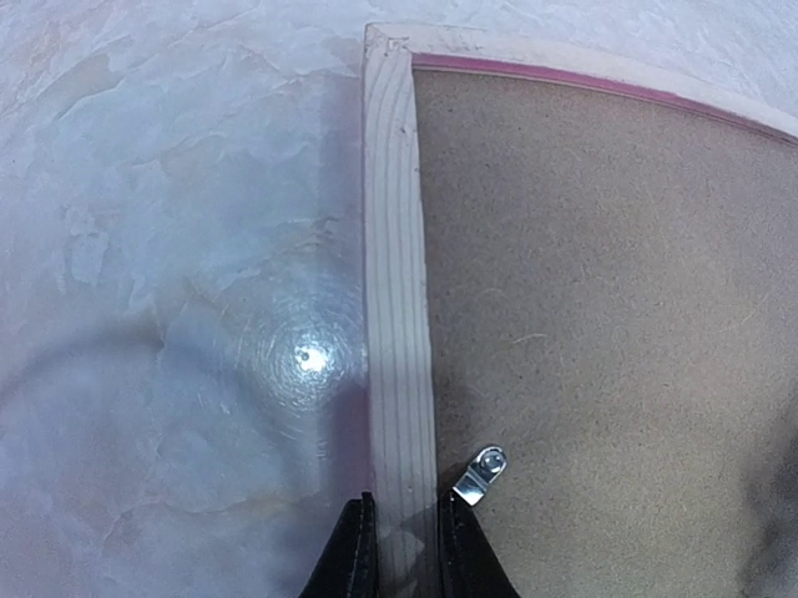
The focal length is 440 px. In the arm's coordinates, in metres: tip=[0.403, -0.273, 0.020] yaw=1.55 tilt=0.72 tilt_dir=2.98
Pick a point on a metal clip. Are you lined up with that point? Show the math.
Metal clip: pixel (489, 464)
Going straight down, the gripper lands at: (400, 509)
Error right in the picture ~ 0.022 m
Error up in the picture ~ 0.011 m
Picture right, in the arm's axes = (cos(yaw), sin(yaw)) = (cos(1.55), sin(1.55)) = (0.021, 1.000)
Picture up, in the arm's axes = (-sin(yaw), cos(yaw)) = (-1.000, 0.021)
Move = error right * picture right + error up * picture up = 0.022 * (0.021, 1.000) + 0.011 * (-1.000, 0.021) = (-0.011, 0.022) m
Target = tip + move = (0.403, -0.273) + (-0.011, 0.022) = (0.392, -0.251) m
Length of the move = sqrt((-0.011)**2 + 0.022**2) = 0.025 m
Lined up (within 0.02 m)? 0.025 >= 0.02, so no
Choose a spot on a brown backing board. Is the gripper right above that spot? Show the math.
Brown backing board: pixel (611, 242)
Going straight down, the gripper lands at: (400, 509)
Error right in the picture ~ 0.065 m
Error up in the picture ~ 0.073 m
Picture right, in the arm's axes = (cos(yaw), sin(yaw)) = (cos(1.55), sin(1.55)) = (0.021, 1.000)
Picture up, in the arm's axes = (-sin(yaw), cos(yaw)) = (-1.000, 0.021)
Move = error right * picture right + error up * picture up = 0.065 * (0.021, 1.000) + 0.073 * (-1.000, 0.021) = (-0.072, 0.067) m
Target = tip + move = (0.403, -0.273) + (-0.072, 0.067) = (0.331, -0.206) m
Length of the move = sqrt((-0.072)**2 + 0.067**2) = 0.098 m
Lined up (within 0.02 m)? 0.098 >= 0.02, so no
